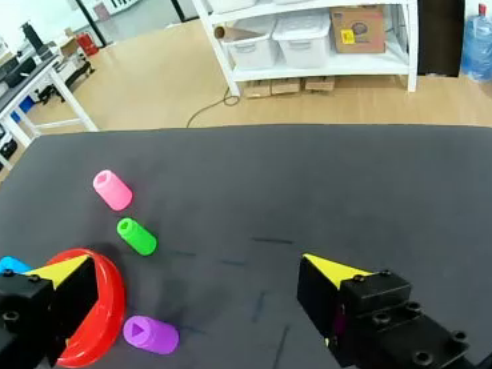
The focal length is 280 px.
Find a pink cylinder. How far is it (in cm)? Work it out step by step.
Location: (108, 184)
Endpoints: (96, 175), (127, 206)
Apparent size = √((127 − 96)² + (206 − 175)²) = 44 px
True size ≈ 6.6 cm
Distance = focal length × true size ÷ apparent size = 280 × 6.6 ÷ 44 = 42.0 cm
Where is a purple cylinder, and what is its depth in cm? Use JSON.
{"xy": [147, 333], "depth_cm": 21.3}
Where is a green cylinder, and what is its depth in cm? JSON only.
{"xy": [140, 240], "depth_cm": 31.8}
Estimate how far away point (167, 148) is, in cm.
46.7
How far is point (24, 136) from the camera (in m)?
1.617
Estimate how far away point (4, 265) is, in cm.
24.1
